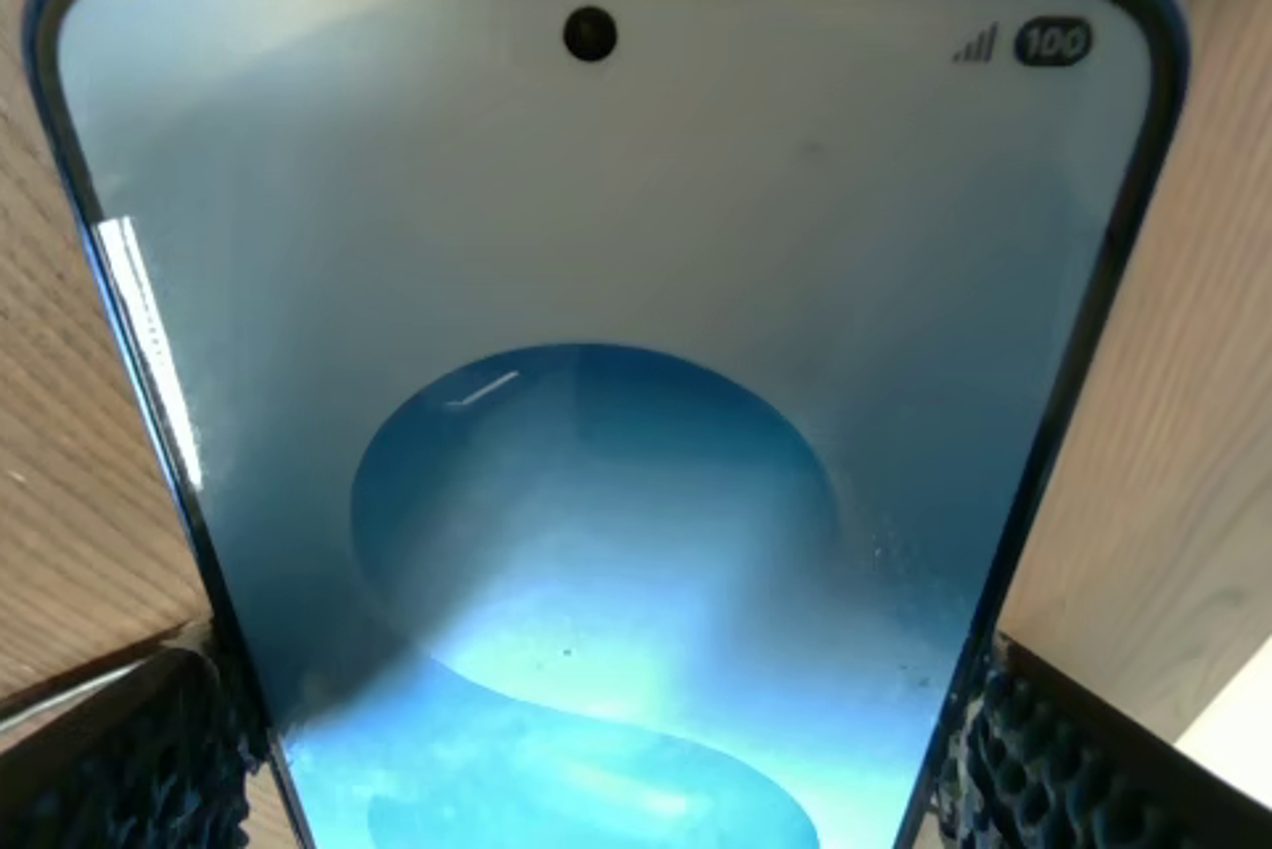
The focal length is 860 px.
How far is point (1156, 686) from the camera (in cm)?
54.3
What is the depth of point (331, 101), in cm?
6.2
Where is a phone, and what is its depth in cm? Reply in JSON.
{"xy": [609, 242], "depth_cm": 6.7}
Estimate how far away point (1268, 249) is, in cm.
21.1
